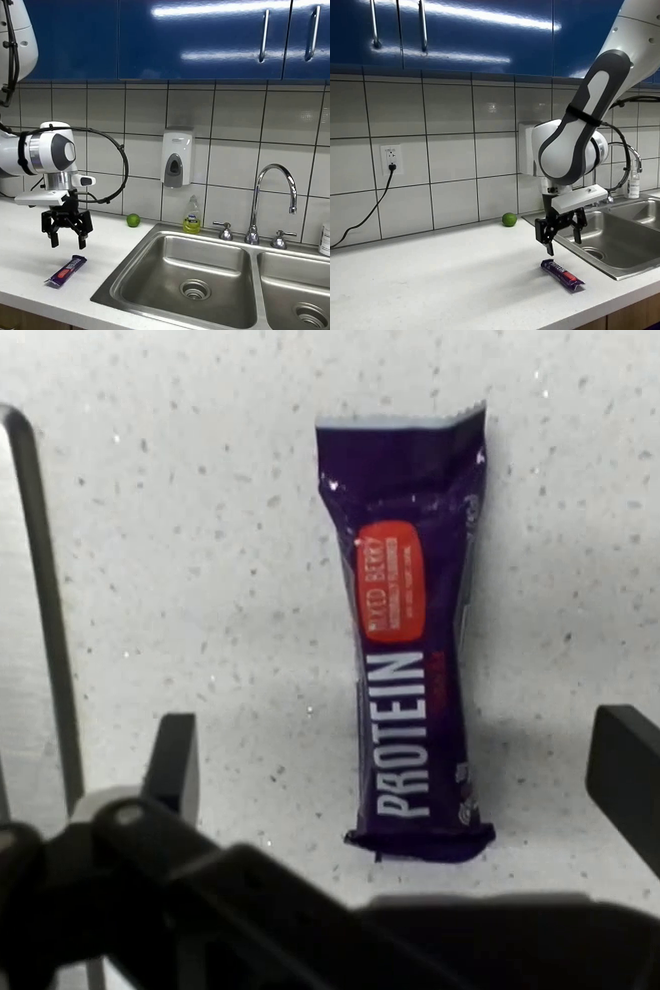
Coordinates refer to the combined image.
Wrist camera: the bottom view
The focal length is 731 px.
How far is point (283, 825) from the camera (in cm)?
26.6
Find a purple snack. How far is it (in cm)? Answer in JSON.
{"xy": [412, 647], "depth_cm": 21.9}
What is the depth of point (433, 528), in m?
0.210
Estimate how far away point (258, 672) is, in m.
0.249
